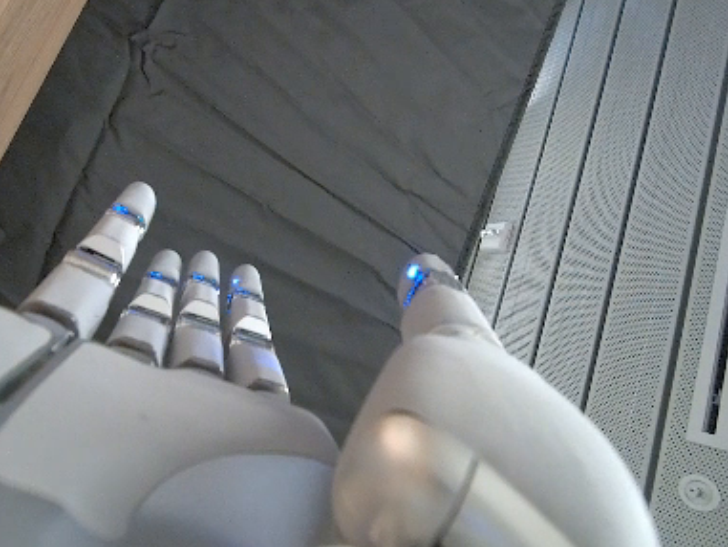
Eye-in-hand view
less depth (point (x=648, y=234) vs point (x=148, y=27)) = Point (x=148, y=27).
direct distance point (x=186, y=165)–point (x=148, y=27) = 195 mm.
point (x=186, y=165) camera range = 635 mm.
viewer distance to point (x=614, y=272) = 1605 mm.
sensor-to-point (x=381, y=21) distance = 865 mm.
depth to point (x=618, y=421) = 1419 mm.
depth of point (x=188, y=12) = 625 mm.
